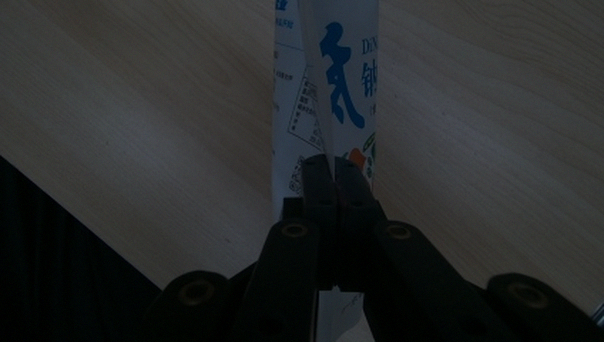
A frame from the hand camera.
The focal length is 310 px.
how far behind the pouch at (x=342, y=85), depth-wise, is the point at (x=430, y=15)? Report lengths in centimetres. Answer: 8.8
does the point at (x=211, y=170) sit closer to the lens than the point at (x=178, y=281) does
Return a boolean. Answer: False
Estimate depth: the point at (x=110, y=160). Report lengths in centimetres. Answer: 20.6
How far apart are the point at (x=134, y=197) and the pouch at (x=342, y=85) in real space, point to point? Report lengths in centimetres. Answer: 16.4
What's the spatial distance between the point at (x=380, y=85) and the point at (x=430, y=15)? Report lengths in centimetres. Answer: 5.7
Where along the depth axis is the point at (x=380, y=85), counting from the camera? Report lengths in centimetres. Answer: 20.2
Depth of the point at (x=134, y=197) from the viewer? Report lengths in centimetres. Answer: 20.6
